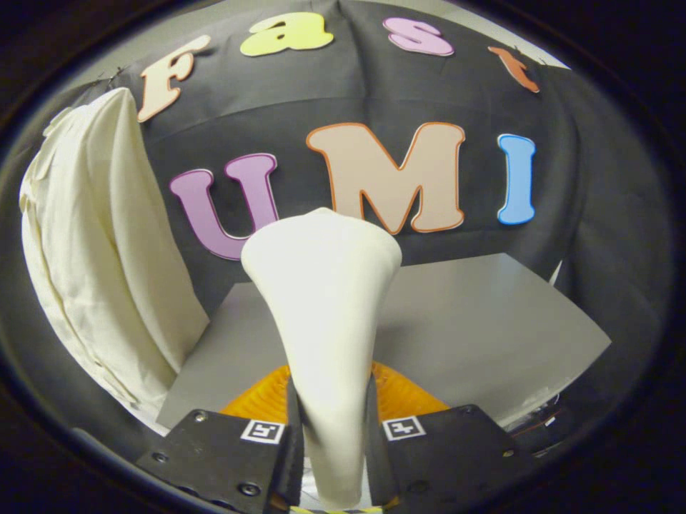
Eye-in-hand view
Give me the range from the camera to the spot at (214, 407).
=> ~16.2 cm
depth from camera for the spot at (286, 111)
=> ~36.9 cm
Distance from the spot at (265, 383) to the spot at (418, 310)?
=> ~25.7 cm
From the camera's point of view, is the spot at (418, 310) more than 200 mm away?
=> yes
